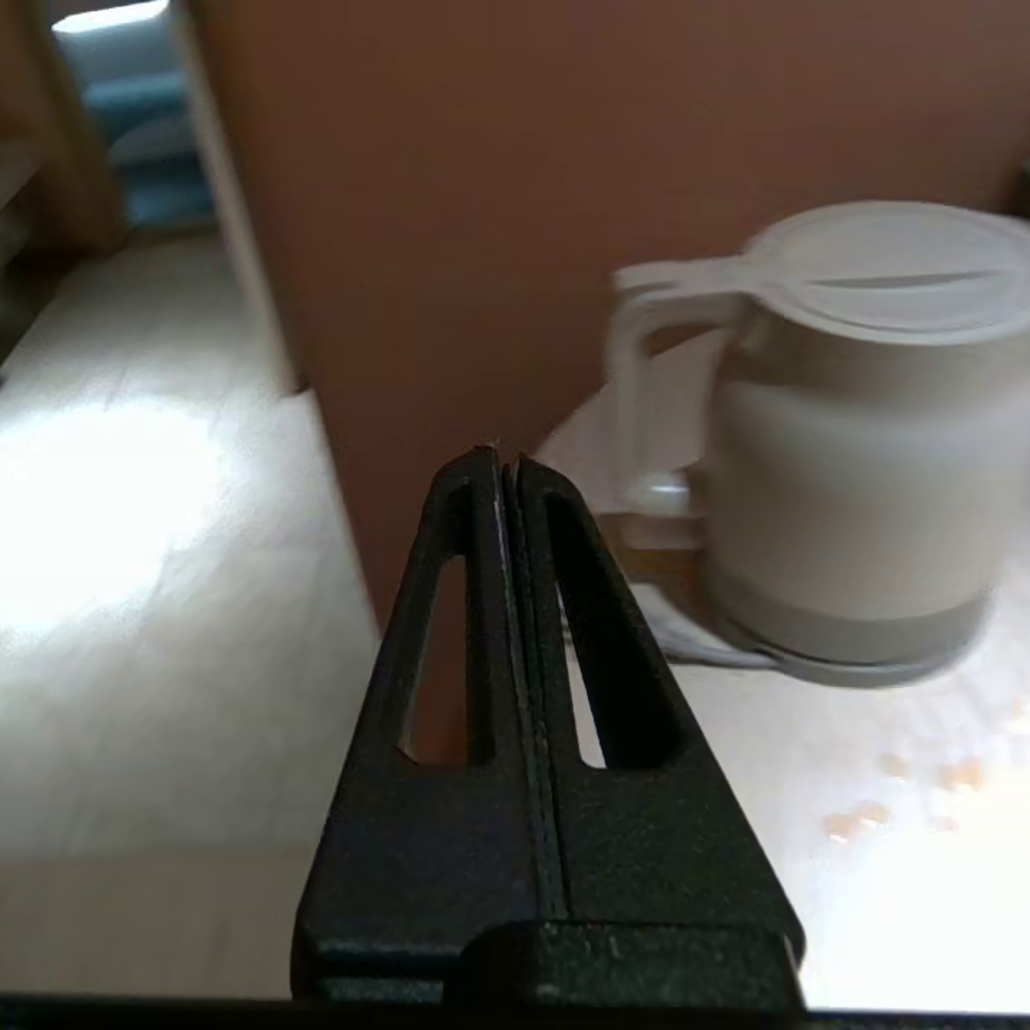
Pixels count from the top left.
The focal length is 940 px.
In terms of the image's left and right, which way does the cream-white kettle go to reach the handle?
Left.

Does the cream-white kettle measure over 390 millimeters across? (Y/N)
N.

